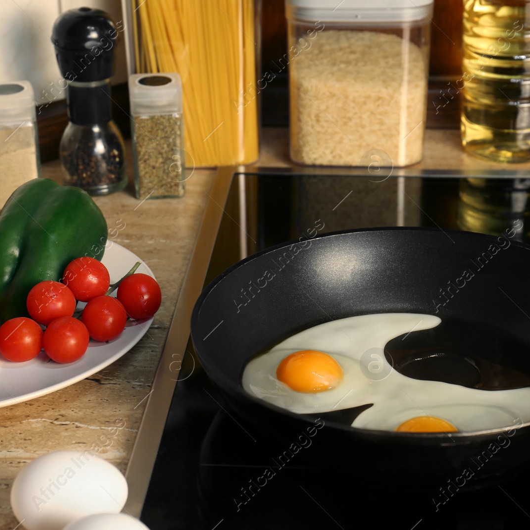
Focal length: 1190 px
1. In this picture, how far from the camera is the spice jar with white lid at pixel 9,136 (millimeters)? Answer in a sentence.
The spice jar with white lid at pixel 9,136 lies at roughly 1013 mm from the camera.
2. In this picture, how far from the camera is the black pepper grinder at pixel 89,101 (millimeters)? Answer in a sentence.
The black pepper grinder at pixel 89,101 lies at roughly 1038 mm from the camera.
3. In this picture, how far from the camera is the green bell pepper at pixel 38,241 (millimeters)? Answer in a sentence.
The green bell pepper at pixel 38,241 lies at roughly 854 mm from the camera.
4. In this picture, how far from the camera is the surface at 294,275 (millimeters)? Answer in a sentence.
The surface at 294,275 lies at roughly 865 mm from the camera.
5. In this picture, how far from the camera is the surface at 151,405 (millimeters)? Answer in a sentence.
The surface at 151,405 lies at roughly 779 mm from the camera.
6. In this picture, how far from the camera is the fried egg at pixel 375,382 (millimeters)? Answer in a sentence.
The fried egg at pixel 375,382 lies at roughly 779 mm from the camera.
